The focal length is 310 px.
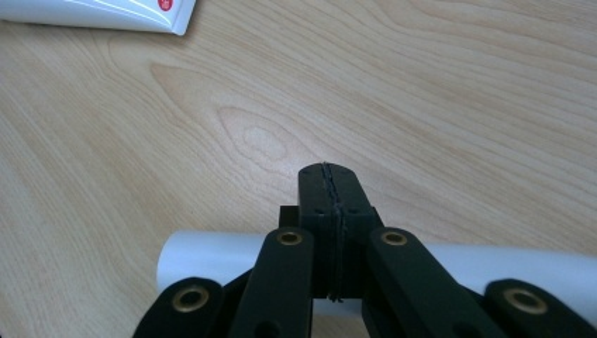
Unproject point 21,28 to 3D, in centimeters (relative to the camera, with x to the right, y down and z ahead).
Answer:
(-18.5, -9.5, 20.5)

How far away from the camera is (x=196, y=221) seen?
0.430 feet

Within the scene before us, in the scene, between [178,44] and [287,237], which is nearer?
[287,237]

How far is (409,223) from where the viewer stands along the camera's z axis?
0.118 m

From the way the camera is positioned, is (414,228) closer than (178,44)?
Yes

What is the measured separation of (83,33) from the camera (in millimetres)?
194

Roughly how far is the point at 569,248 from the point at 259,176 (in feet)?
0.388

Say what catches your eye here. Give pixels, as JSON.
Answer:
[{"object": "white cylindrical roll", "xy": [211, 261]}]

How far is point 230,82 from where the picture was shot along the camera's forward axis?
6.28 inches

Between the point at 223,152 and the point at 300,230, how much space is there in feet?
0.262

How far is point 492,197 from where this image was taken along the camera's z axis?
0.117 metres

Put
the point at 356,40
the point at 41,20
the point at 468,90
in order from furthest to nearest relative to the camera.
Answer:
the point at 41,20 → the point at 356,40 → the point at 468,90

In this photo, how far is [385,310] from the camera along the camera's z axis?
66mm

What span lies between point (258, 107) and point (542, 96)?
4.98 inches

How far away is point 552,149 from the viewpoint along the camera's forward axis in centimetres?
12.1

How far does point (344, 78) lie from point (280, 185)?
62mm

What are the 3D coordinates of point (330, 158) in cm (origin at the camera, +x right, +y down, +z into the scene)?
(1.4, -0.5, 13.4)

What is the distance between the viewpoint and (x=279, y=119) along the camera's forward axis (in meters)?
0.146
